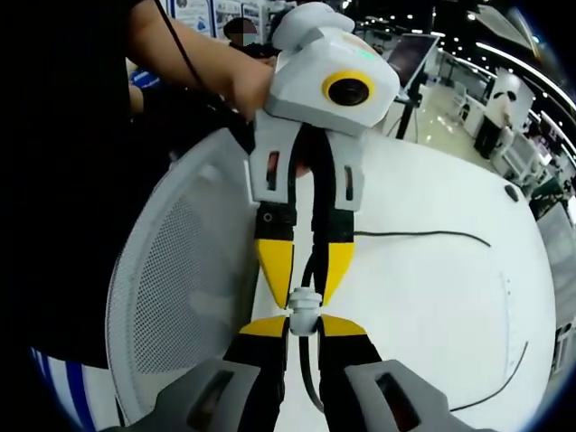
Let me know the depth of the surface at [412, 224]. Use centimetres. Number only. 32.8
Estimate how far from the lens the gland at [305, 311] is. Use centimetres. Number only. 11.0
Length of the straight line joining the surface at [165, 305] and the gland at [305, 311], in centimetres? Number only. 18.4
Depth of the surface at [165, 305] from the viewer, in centimetres? Number only. 18.2
